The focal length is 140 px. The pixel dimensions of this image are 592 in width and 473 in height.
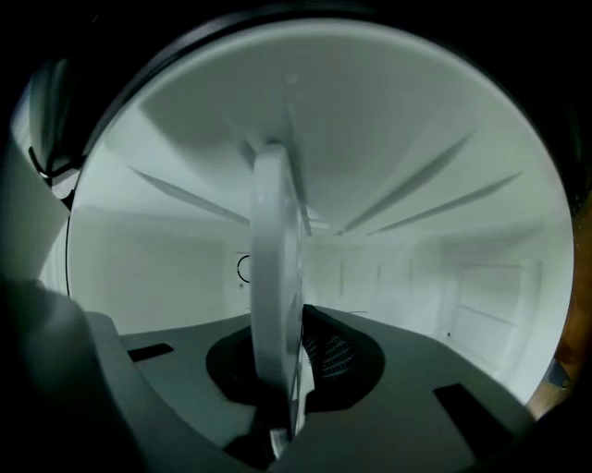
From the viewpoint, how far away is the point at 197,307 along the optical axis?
221mm

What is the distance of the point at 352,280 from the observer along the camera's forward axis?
207 millimetres

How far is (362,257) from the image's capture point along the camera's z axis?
0.210 meters

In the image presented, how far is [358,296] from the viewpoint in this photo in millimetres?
200

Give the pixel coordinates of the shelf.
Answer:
(276, 277)

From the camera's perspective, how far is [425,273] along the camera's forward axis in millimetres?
185

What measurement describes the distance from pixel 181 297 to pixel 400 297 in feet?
1.332

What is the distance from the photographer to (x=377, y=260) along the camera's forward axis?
20.4 centimetres

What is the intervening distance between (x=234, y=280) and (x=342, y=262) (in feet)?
0.588

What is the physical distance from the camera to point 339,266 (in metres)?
0.213

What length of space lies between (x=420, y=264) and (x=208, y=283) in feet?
1.232

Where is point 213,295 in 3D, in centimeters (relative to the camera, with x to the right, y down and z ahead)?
(-15.3, 10.9, 22.0)

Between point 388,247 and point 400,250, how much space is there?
25 millimetres

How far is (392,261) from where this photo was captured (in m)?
0.200

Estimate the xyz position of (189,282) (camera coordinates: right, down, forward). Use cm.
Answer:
(-21.1, 9.2, 22.6)
